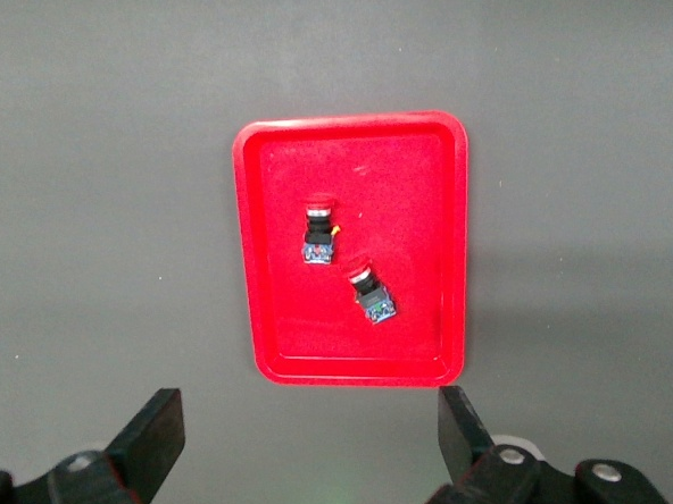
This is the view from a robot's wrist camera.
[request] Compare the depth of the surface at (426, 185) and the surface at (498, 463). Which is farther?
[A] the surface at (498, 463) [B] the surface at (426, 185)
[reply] [B]
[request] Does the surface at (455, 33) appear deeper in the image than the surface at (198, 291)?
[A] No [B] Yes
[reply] [A]
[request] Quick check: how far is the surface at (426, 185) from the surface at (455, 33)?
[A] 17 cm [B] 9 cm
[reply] [A]
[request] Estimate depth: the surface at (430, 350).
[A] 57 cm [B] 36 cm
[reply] [A]
